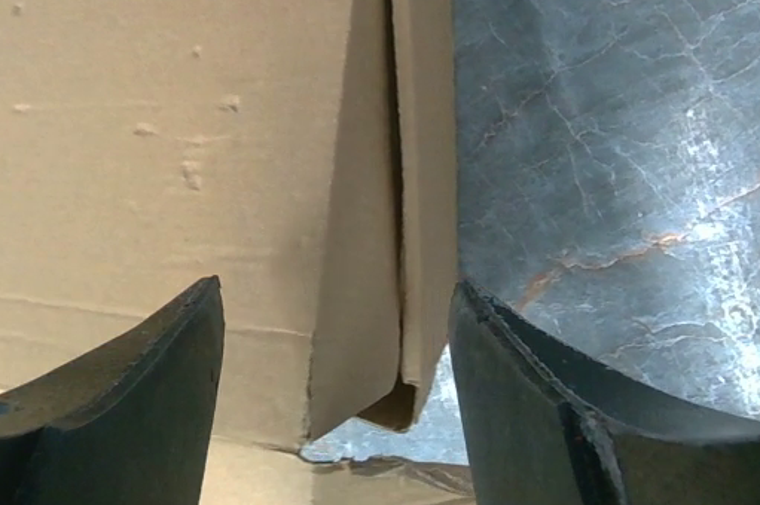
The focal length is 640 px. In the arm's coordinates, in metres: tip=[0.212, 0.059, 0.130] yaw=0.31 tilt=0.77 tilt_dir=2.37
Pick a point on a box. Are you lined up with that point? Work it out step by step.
Box: at (124, 104)
Where the gripper would land if lowered vertically: (354, 275)
Error right in the image ≈ -0.080 m
Error up in the image ≈ 0.040 m
Image right, in the arm's axes = (cos(yaw), sin(yaw)) = (cos(0.31), sin(0.31)) = (0.952, 0.305)
Image up, in the arm's axes = (-sin(yaw), cos(yaw)) = (-0.305, 0.952)
Move = error right · image right + error up · image up = -0.080 · (0.952, 0.305) + 0.040 · (-0.305, 0.952) = (-0.088, 0.014) m
New position = tip + move = (0.212, 0.059) + (-0.088, 0.014) = (0.124, 0.073) m
Length of the move = √((-0.088)² + 0.014²) = 0.089 m
Lined up (within 0.02 m)? 0.089 ≥ 0.02, so no
